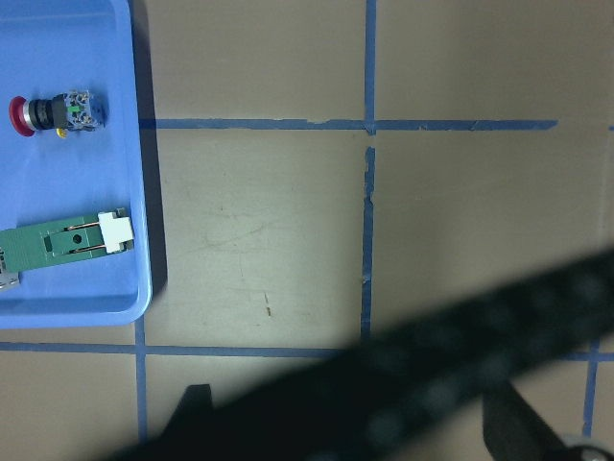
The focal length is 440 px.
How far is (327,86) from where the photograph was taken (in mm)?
439

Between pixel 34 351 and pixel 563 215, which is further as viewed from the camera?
pixel 34 351

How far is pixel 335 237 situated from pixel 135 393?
27.6 cm

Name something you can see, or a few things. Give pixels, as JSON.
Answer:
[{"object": "blurred black cable", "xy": [432, 365]}]

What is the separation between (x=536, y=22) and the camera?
42.7cm

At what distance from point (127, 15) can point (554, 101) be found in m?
0.418

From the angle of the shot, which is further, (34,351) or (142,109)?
(34,351)

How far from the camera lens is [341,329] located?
468mm

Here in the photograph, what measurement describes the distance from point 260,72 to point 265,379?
31.9 cm

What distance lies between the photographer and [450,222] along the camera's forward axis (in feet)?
1.483

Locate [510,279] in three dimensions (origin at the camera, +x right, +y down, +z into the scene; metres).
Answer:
(0.206, 0.051, 0.457)

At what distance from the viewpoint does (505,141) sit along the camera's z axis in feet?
1.447

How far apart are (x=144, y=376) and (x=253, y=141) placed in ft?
0.911

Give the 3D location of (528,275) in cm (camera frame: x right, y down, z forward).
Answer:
(22.3, 4.7, 45.6)

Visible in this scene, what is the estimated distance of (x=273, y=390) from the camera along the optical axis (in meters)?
0.477

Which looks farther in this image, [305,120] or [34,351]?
[34,351]

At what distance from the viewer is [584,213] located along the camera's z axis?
0.447 meters

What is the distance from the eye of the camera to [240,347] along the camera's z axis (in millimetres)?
473
